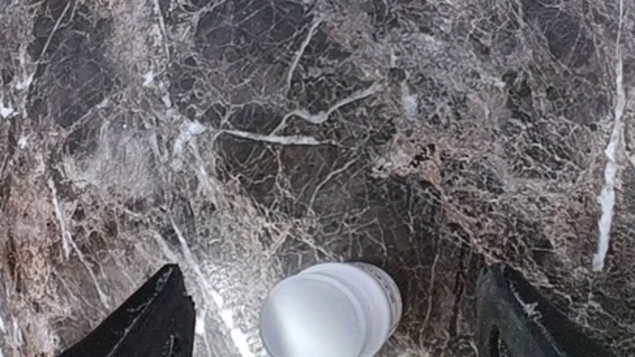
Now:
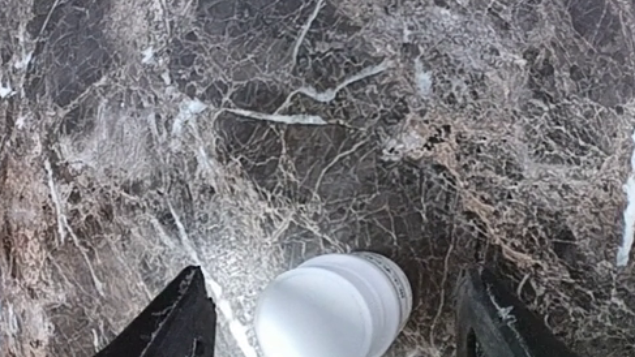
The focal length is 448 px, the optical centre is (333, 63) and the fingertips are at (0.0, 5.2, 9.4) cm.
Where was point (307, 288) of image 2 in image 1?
[304, 293]
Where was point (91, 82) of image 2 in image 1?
[94, 104]
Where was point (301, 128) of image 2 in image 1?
[296, 148]
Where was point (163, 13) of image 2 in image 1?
[162, 39]
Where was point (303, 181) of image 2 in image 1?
[298, 198]
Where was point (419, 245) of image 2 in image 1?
[407, 255]
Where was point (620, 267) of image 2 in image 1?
[595, 273]
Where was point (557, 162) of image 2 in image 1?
[534, 176]
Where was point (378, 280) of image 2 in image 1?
[370, 287]
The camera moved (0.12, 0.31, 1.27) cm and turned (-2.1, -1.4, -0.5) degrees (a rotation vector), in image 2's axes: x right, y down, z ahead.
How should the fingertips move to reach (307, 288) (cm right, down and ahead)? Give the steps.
Match in image 1: (304, 293)
Lens distortion: too large to triangulate
Estimated depth ≈ 9.1 cm
Right of the camera ≈ -0.6 cm
Down from the camera ≈ 5.0 cm
Offset = (right, down, depth) − fingertips = (-0.6, 5.0, 9.1) − (0.0, 5.2, 9.4) = (-0.6, -0.2, -0.3) cm
Between the fingers? yes
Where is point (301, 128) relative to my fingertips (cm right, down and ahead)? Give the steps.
Match in image 1: (296, 148)
Lens distortion: small
Without the rotation = (296, 148) rotated by (2.1, 1.4, 0.5) degrees = (307, 131)
Parallax in x = 307 − 301 = 6 px, too small to triangulate
Estimated depth ≈ 17.1 cm
Right of the camera = (x − centre x) × depth ÷ focal length = (301 − 333) × 17.1 ÷ 448 = -1.2 cm
Down from the camera = (y − centre y) × depth ÷ focal length = (128 − 63) × 17.1 ÷ 448 = 2.5 cm
Offset = (right, down, depth) − fingertips = (-1.2, 2.5, 17.1) − (0.0, 5.2, 9.4) = (-1.2, -2.7, 7.7) cm
Between the fingers? no
